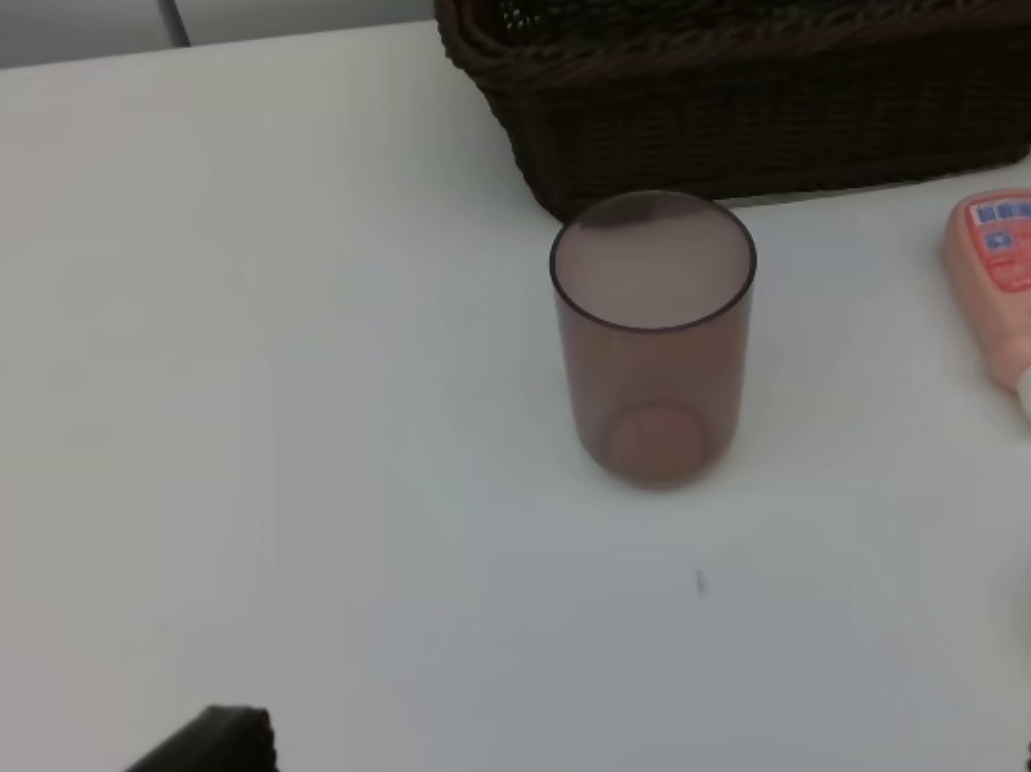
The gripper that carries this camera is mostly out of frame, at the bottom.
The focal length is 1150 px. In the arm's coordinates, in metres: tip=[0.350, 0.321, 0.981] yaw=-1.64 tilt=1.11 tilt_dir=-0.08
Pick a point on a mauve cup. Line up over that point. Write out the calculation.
Mauve cup: at (653, 339)
Going straight down, the gripper lands: below the image
Gap right in the image: about 0.013 m
Gap up in the image: about 0.202 m
Image right, in the arm's axes = (cos(yaw), sin(yaw)) = (cos(-1.64), sin(-1.64)) = (-0.069, -0.998)
Image up, in the arm's axes = (-sin(yaw), cos(yaw)) = (0.998, -0.069)
Move = gap right * image right + gap up * image up = 0.013 * (-0.069, -0.998) + 0.202 * (0.998, -0.069) = (0.201, -0.027) m
Target = tip + move = (0.350, 0.321) + (0.201, -0.027) = (0.551, 0.294) m
Length of the move = sqrt(0.201^2 + (-0.027)^2) = 0.203 m
Lined up already (within 0.02 m)? 0.203 >= 0.02, so no
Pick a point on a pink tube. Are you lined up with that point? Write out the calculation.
Pink tube: at (1030, 297)
Going straight down, the gripper lands: below the image
Gap right in the image: about 0.161 m
Gap up in the image: about 0.276 m
Image right, in the arm's axes = (cos(yaw), sin(yaw)) = (cos(-1.64), sin(-1.64)) = (-0.069, -0.998)
Image up, in the arm's axes = (-sin(yaw), cos(yaw)) = (0.998, -0.069)
Move = gap right * image right + gap up * image up = 0.161 * (-0.069, -0.998) + 0.276 * (0.998, -0.069) = (0.264, -0.180) m
Target = tip + move = (0.350, 0.321) + (0.264, -0.180) = (0.614, 0.141) m
Length of the move = sqrt(0.264^2 + (-0.180)^2) = 0.320 m
Lined up (within 0.02 m)? 0.320 >= 0.02, so no
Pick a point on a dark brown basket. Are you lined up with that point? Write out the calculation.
Dark brown basket: at (761, 88)
Going straight down, the gripper lands: below the image
Gap right in the image: about 0.061 m
Gap up in the image: about 0.358 m
Image right, in the arm's axes = (cos(yaw), sin(yaw)) = (cos(-1.64), sin(-1.64)) = (-0.069, -0.998)
Image up, in the arm's axes = (-sin(yaw), cos(yaw)) = (0.998, -0.069)
Move = gap right * image right + gap up * image up = 0.061 * (-0.069, -0.998) + 0.358 * (0.998, -0.069) = (0.353, -0.086) m
Target = tip + move = (0.350, 0.321) + (0.353, -0.086) = (0.703, 0.235) m
Length of the move = sqrt(0.353^2 + (-0.086)^2) = 0.363 m
Lined up (within 0.02 m)? 0.363 >= 0.02, so no
